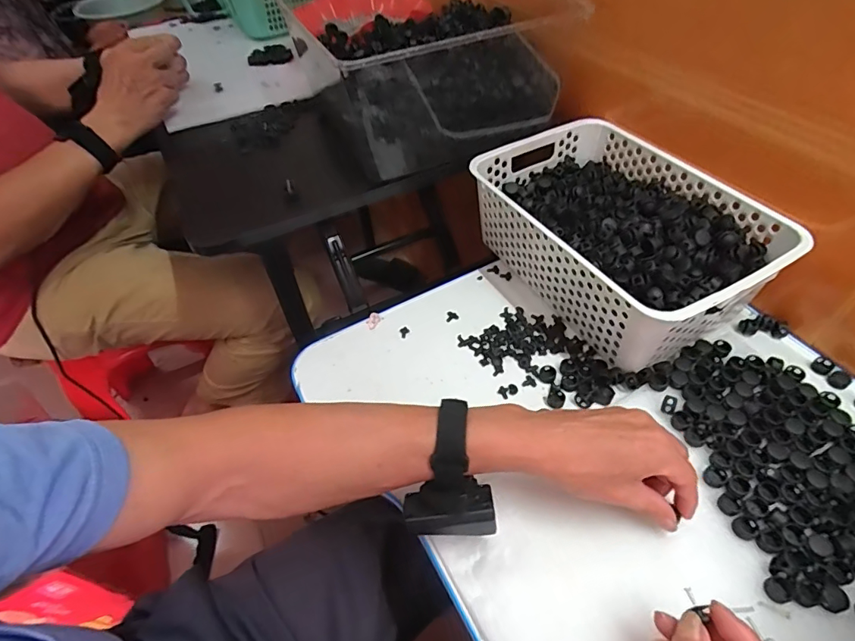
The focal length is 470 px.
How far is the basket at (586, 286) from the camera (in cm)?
53.6
